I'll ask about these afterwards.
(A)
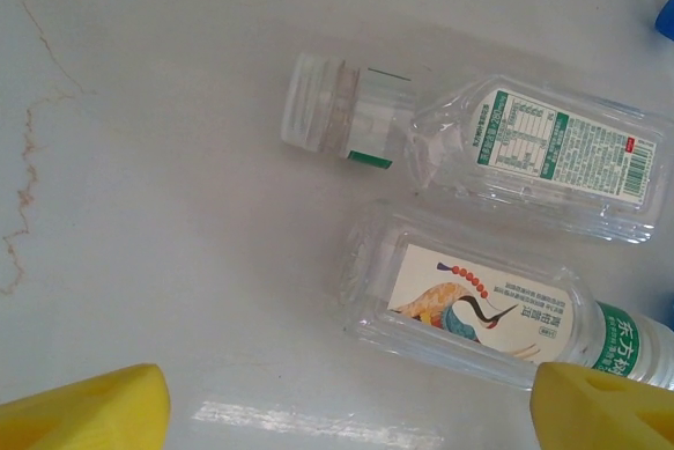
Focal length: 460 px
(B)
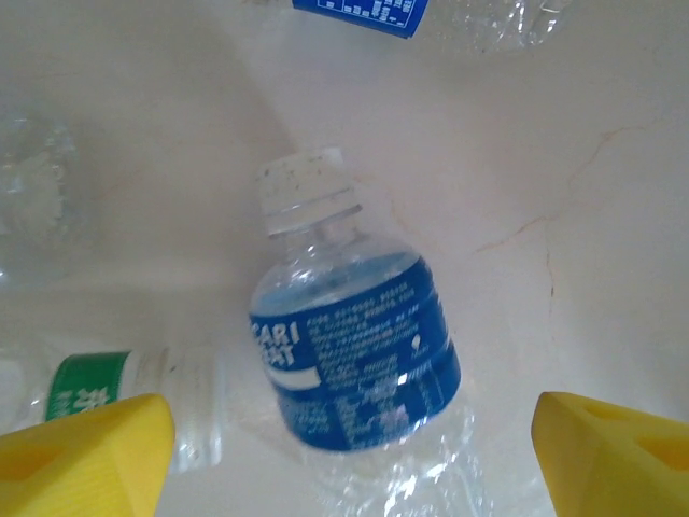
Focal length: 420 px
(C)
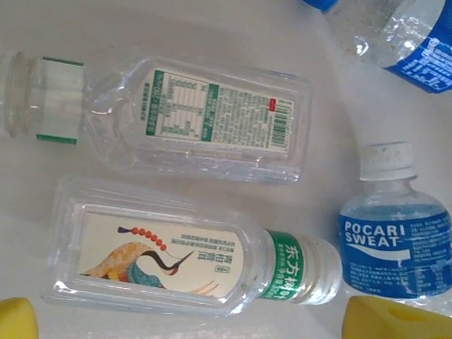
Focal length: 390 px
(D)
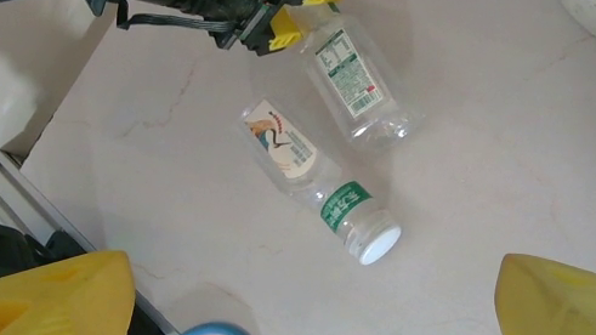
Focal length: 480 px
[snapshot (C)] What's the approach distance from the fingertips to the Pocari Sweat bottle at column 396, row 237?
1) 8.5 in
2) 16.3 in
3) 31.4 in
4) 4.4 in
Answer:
4) 4.4 in
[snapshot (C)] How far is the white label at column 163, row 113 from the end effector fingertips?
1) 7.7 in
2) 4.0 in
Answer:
2) 4.0 in
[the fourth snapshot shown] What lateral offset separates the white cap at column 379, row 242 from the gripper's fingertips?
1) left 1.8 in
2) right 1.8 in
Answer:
2) right 1.8 in
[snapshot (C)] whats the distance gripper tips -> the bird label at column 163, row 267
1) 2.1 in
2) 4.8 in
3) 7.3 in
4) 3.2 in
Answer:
4) 3.2 in
